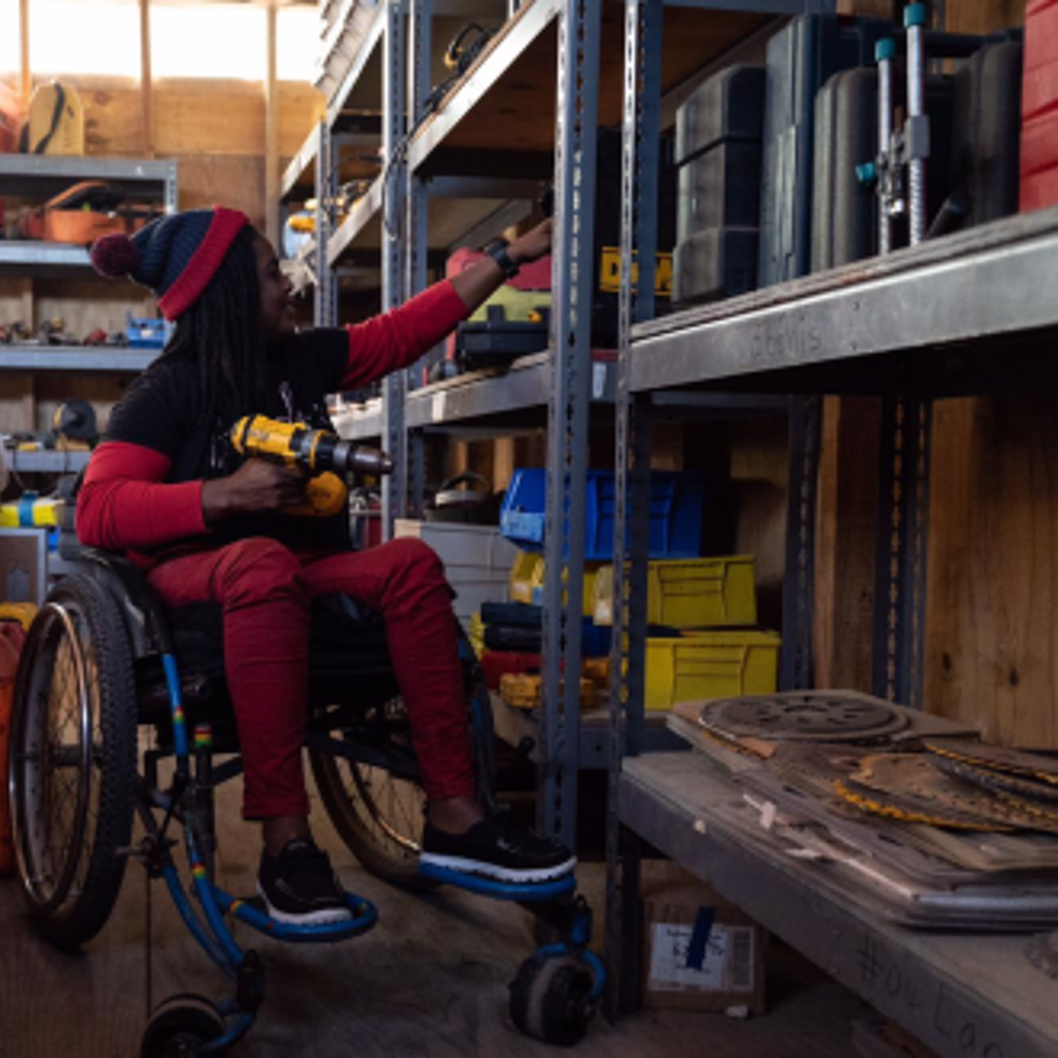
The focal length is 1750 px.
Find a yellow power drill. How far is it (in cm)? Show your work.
Pixel: (309, 460)
Endpoints: (235, 428), (389, 472)
Size in pixels = √((389 - 235)² + (472 - 428)²) = 160 px
Real size ≈ 23.6 cm
Distance from the camera = focal length · real size / size in pixels = 1750 · 23.6 / 160 = 258.1 cm
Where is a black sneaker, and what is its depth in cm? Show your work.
Pixel: (498, 851)
Endpoints: (424, 844), (575, 860)
Size in pixels = √((575 - 424)² + (860 - 844)²) = 152 px
Real size ≈ 20.8 cm
Distance from the camera = focal length · real size / size in pixels = 1750 · 20.8 / 152 = 239.5 cm
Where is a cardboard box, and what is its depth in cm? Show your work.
Pixel: (700, 947)
Endpoints: (646, 864), (751, 1011)
Size in pixels = √((751 - 646)² + (1011 - 864)²) = 181 px
Real size ≈ 25.8 cm
Distance from the camera = focal length · real size / size in pixels = 1750 · 25.8 / 181 = 249.4 cm
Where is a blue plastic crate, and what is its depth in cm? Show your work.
Pixel: (601, 511)
Endpoints: (501, 511), (703, 514)
Size in pixels = √((703 - 501)² + (514 - 511)²) = 202 px
Real size ≈ 34.7 cm
Distance from the camera = focal length · real size / size in pixels = 1750 · 34.7 / 202 = 300.6 cm
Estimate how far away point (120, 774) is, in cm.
243.9
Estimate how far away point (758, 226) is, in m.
2.218
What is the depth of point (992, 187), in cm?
188.3
